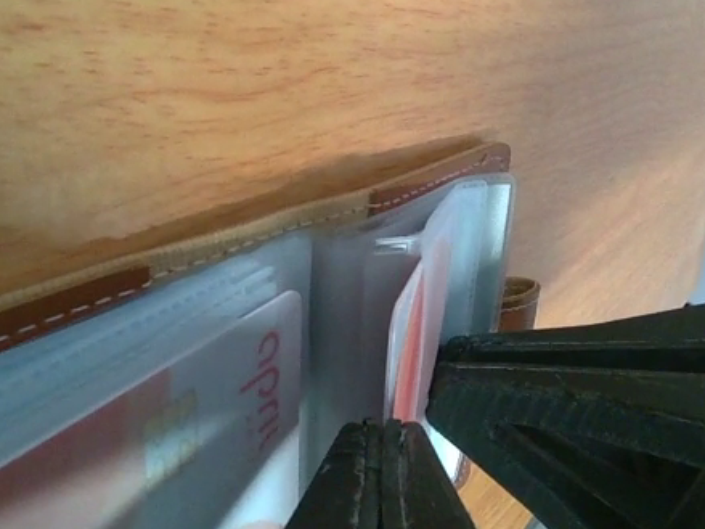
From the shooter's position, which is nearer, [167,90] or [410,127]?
[167,90]

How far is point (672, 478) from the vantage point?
0.468 ft

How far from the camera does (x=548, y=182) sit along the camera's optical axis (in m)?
0.191

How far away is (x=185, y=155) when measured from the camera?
8.3 cm

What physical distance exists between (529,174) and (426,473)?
4.77 inches

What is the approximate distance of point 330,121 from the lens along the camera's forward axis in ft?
0.340

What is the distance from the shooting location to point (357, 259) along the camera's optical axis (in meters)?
0.096

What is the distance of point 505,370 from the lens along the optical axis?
0.131 meters

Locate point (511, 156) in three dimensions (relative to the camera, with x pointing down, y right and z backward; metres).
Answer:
(-0.029, 0.042, -0.165)

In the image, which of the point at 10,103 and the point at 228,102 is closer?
the point at 10,103

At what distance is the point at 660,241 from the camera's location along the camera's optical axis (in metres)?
0.369

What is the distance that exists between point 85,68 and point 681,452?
0.113 m

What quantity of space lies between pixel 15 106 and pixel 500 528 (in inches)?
9.66

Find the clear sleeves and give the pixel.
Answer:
[342,288]

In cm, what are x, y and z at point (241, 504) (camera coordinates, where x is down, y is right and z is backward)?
(3.4, -1.6, -9.2)

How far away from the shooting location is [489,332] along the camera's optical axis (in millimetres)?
150

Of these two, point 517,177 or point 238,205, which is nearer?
point 238,205

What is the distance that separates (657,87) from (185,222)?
0.816 feet
